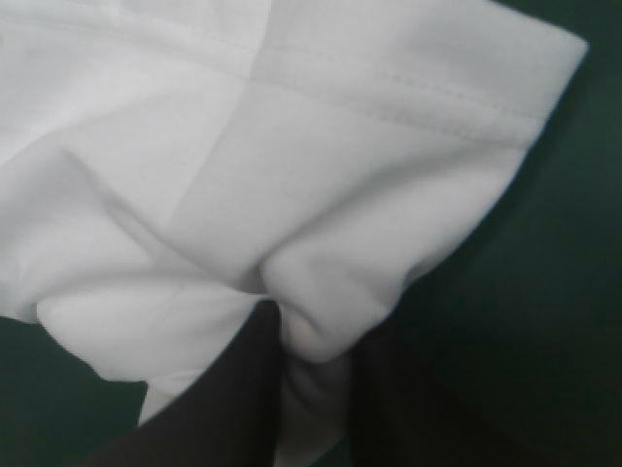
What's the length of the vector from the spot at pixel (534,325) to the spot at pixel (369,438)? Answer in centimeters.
3.9 cm
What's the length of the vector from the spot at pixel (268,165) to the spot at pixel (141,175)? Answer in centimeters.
4.1 cm
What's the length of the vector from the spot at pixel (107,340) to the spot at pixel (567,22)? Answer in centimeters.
13.9 cm
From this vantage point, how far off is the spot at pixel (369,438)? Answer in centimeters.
9.0 cm
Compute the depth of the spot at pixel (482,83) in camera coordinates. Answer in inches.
3.6 in
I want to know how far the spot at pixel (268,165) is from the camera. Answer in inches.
4.2 in
